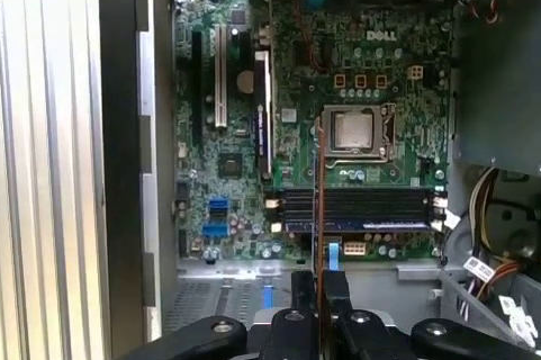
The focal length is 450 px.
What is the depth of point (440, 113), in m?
0.400
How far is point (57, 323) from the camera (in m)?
0.426
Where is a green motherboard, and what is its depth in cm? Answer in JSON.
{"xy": [358, 70], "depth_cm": 39.4}
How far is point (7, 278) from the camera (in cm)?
42.1
